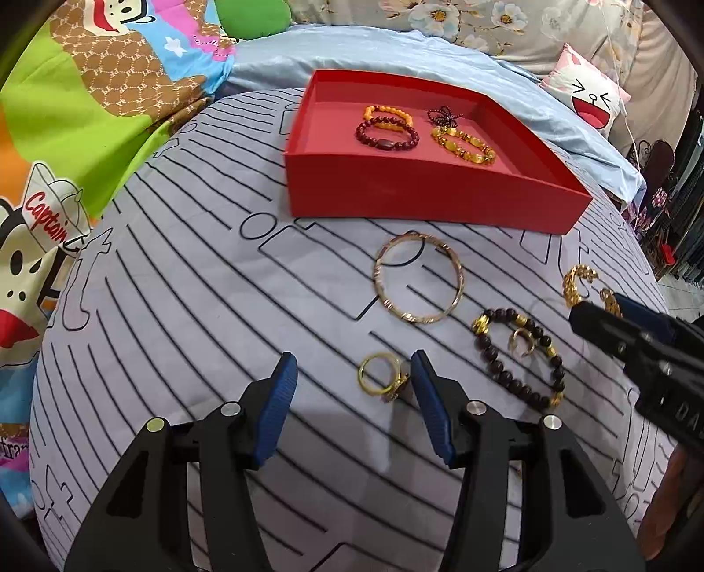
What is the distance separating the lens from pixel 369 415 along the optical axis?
116 millimetres

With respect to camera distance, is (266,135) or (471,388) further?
(266,135)

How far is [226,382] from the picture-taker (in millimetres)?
117

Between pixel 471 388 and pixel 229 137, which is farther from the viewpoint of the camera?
pixel 229 137

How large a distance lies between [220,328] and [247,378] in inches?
1.25

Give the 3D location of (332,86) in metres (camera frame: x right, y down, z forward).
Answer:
(-0.025, -0.258, 0.280)

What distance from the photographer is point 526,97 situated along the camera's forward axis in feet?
1.470

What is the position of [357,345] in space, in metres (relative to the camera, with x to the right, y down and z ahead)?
(0.003, 0.030, 0.134)

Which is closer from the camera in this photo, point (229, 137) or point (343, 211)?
point (343, 211)

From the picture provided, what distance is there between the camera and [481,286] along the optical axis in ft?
0.519

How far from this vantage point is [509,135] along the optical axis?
0.251m

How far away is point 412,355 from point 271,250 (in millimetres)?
103

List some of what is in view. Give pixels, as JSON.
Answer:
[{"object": "gold ring", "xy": [382, 376]}, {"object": "thin bangle", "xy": [418, 280]}, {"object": "dark bead bracelet", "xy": [519, 357]}]

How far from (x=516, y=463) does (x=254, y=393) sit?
13.5 centimetres

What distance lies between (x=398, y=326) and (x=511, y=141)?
0.279 meters

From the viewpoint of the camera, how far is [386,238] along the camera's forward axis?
0.564 ft

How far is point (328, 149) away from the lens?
22.5cm

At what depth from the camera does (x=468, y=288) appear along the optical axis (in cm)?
15.7
